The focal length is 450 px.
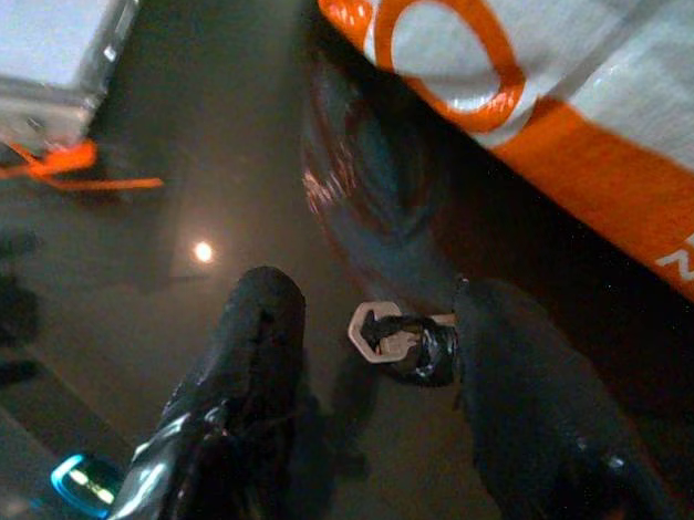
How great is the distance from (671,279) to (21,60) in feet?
0.647

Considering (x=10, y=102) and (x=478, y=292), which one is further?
(x=10, y=102)

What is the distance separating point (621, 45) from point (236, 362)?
3.91 inches

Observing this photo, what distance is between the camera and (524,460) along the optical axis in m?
0.066

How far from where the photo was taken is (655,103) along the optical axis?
97mm

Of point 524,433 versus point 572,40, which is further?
point 572,40

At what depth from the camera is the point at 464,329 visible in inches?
3.49

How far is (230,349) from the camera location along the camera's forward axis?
2.66 inches

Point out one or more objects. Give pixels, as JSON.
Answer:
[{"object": "key", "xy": [395, 331]}]

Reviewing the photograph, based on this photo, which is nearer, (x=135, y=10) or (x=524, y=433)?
(x=524, y=433)

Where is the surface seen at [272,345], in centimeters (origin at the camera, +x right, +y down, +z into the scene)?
(-1.2, 1.4, 7.3)

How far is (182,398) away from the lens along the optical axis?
2.44 inches

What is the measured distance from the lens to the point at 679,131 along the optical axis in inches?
3.85

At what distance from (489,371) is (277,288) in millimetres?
41

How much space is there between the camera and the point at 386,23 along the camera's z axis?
0.450 ft

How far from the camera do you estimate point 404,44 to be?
137mm

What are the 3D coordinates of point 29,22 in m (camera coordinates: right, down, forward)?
(-0.090, -0.067, 0.125)
